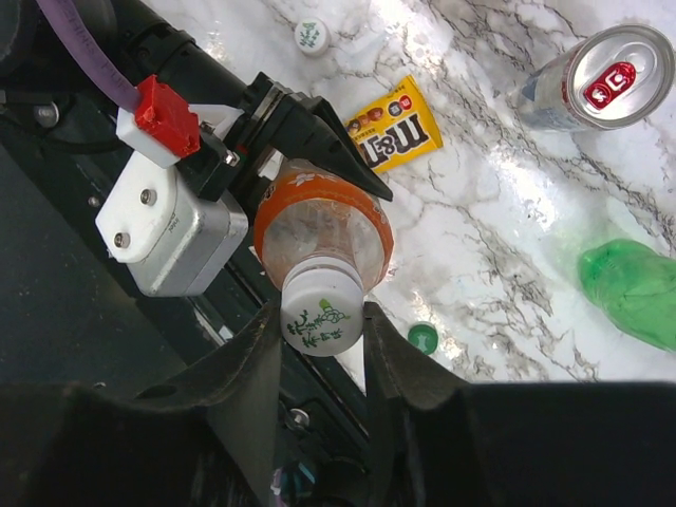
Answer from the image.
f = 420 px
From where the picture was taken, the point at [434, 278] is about 15.9 in away.
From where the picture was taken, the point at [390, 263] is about 16.1 in away.
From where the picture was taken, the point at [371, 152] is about 14.3 in away.
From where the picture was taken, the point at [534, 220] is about 14.5 in away.
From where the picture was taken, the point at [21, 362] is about 21.5 in away.
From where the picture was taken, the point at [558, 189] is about 14.1 in away.
